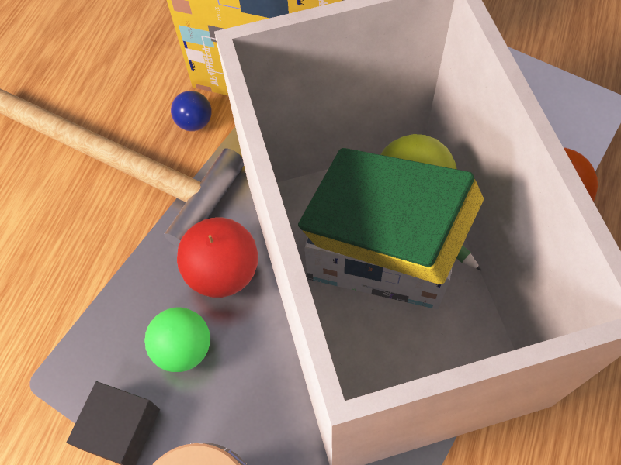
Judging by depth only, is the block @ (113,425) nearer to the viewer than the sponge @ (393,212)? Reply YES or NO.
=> NO
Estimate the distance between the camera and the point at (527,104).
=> 0.462 meters
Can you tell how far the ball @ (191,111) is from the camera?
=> 0.694 meters
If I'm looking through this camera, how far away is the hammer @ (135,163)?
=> 0.682 meters
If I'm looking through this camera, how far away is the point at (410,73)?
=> 0.594 meters
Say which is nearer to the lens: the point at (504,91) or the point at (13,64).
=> The point at (504,91)
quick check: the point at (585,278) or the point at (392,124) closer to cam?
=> The point at (585,278)
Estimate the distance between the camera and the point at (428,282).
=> 0.575 meters
